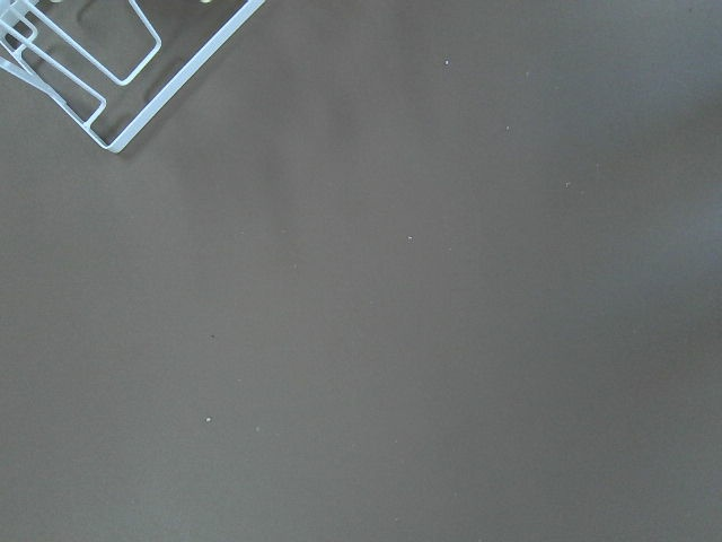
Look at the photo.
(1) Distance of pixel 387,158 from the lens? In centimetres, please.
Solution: Close to 38.9cm.
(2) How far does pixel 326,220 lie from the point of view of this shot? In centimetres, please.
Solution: The depth is 39.0cm.
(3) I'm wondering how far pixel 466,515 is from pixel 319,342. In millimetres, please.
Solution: They're about 165mm apart.
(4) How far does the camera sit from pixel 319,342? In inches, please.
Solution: I'd say 15.3in.
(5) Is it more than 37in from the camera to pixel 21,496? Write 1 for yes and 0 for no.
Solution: 0
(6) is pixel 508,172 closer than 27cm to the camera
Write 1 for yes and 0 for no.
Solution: 0
